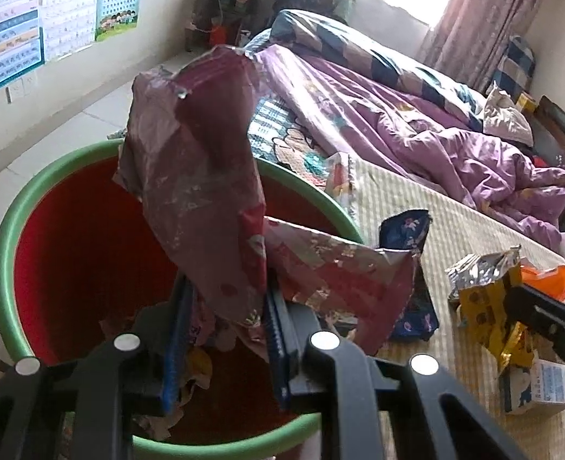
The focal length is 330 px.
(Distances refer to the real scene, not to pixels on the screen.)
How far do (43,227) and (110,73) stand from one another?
76.11 inches

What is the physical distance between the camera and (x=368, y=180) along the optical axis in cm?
40.6

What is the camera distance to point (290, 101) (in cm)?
119.4

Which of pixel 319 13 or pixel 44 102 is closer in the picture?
pixel 44 102

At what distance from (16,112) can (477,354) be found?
5.575ft

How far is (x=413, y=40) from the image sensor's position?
7.718 feet

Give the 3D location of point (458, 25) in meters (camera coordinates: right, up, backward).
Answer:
(1.516, 1.563, -2.059)

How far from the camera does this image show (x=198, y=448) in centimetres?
12.0

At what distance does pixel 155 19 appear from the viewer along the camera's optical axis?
1799mm

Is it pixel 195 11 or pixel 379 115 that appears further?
pixel 195 11

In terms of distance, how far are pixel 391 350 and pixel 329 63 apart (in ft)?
5.099

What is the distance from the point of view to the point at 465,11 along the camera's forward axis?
1.967m

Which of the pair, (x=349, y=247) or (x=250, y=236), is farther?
(x=349, y=247)

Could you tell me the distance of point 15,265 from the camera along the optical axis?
5.55 inches

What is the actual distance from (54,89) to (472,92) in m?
2.318

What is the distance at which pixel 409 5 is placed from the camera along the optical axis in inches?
85.36

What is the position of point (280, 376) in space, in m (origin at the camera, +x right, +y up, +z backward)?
(0.000, -0.035, -0.074)

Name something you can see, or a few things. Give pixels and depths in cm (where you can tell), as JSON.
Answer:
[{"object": "crumpled pink wrapper", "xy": [198, 175], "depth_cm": 8.1}, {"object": "bed", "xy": [420, 126]}, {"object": "small carton", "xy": [539, 386]}]
